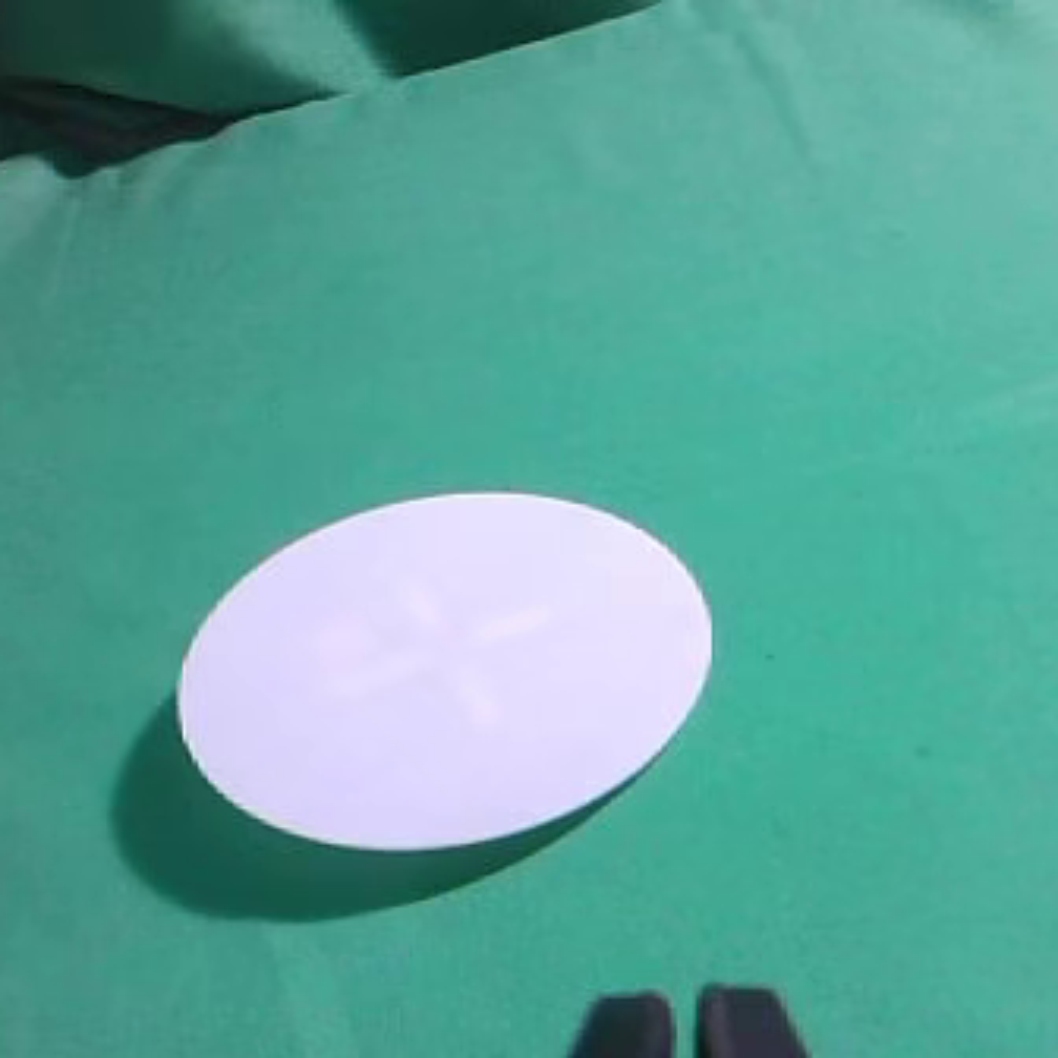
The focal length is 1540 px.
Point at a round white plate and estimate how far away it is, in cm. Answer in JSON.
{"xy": [442, 675], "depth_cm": 34.1}
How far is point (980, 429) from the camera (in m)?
0.381
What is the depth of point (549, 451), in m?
0.416
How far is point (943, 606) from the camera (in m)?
0.334
